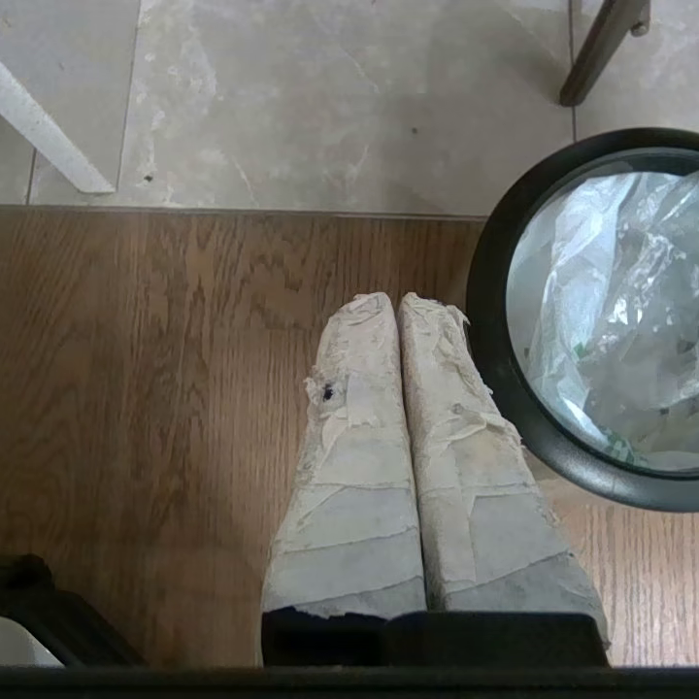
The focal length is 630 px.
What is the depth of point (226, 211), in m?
0.694
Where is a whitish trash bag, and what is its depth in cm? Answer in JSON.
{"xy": [659, 318], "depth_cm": 34.8}
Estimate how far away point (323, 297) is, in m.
0.674
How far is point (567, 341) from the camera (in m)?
0.336
